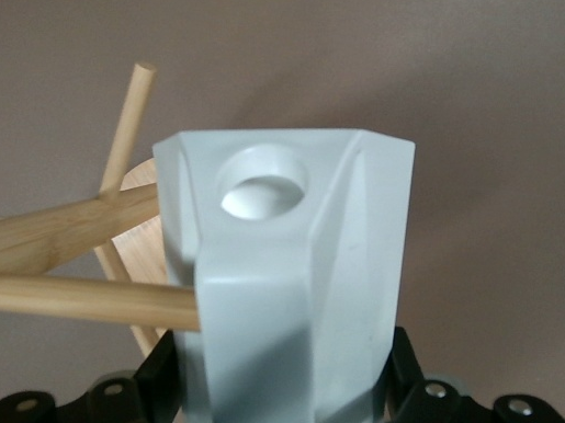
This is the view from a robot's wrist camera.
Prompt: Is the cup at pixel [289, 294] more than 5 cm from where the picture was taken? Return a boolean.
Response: True

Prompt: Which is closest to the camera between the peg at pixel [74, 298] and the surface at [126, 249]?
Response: peg at pixel [74, 298]

